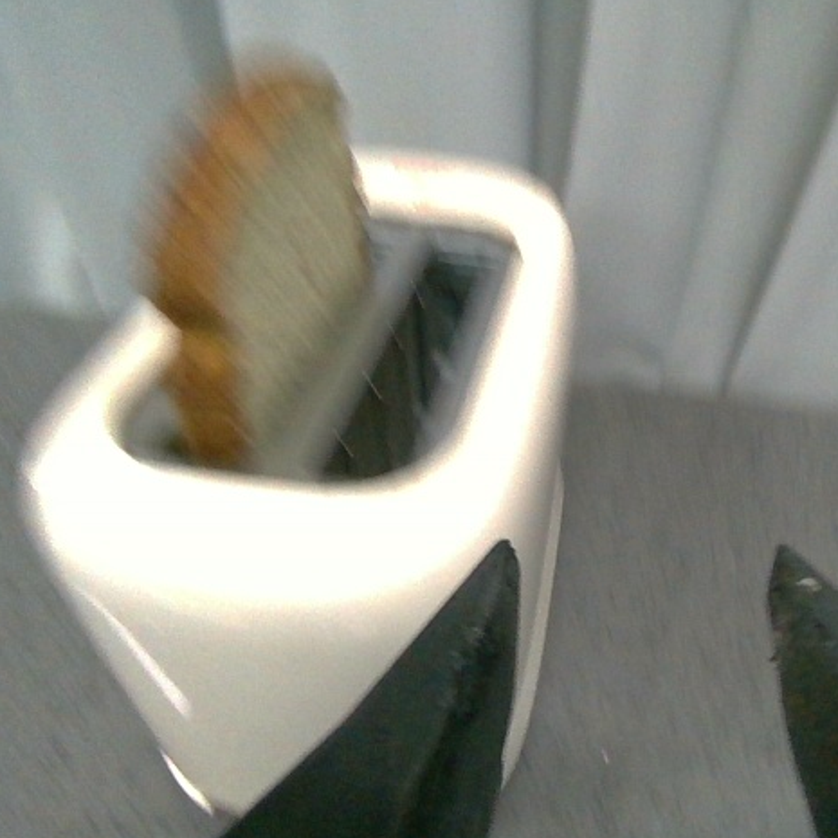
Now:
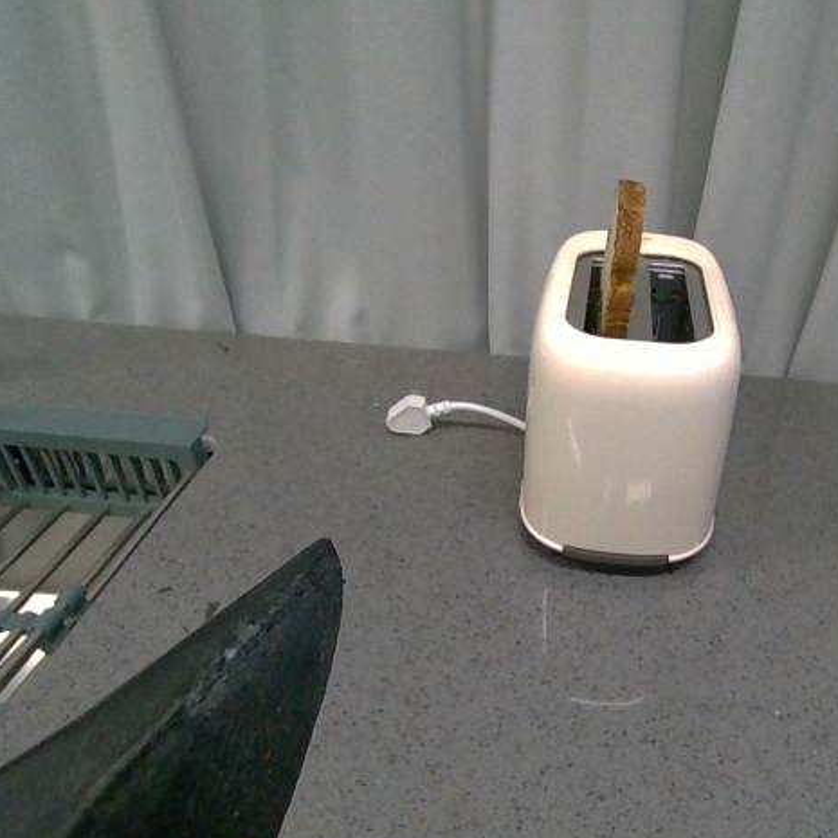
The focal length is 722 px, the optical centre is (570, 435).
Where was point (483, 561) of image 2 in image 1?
[81, 803]
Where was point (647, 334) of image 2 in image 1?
[305, 440]
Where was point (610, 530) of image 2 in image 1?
hidden
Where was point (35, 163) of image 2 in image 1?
out of view
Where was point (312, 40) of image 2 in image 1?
out of view
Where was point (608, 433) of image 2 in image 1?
[205, 667]
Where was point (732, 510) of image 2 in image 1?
[580, 676]
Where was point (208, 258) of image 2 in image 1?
out of view
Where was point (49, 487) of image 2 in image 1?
out of view
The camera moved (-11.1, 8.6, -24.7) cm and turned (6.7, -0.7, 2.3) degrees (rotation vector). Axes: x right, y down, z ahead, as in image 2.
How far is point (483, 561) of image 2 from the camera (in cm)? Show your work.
Same point in image 1: (81, 803)
Lens distortion: small
Without the rotation = (81, 803) rotated by (-6.7, 0.7, -2.3) degrees = (77, 934)
Shift in x = 77 - 483 = -406 px
Pixels from centre = 77 - 570 = -493 px
Depth = (focal length * move right - pixels from centre * move ahead) / shift = (722 * (-11.1) - (-493) * (-24.7)) / (-406) = (-8014.2 - 12177.1) / (-406) = -20191.3 / (-406) = 49.7 cm
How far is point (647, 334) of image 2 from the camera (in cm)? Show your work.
Same point in image 1: (305, 440)
Lens distortion: small
Without the rotation = (305, 440) rotated by (-6.7, 0.7, -2.3) degrees = (315, 535)
Shift in x = 315 - 647 = -332 px
Pixels from centre = 315 - 570 = -255 px
Depth = (focal length * move right - pixels from centre * move ahead) / shift = (722 * (-11.1) - (-255) * (-24.7)) / (-332) = (-8014.2 - 6298.5) / (-332) = -14312.7 / (-332) = 43.1 cm
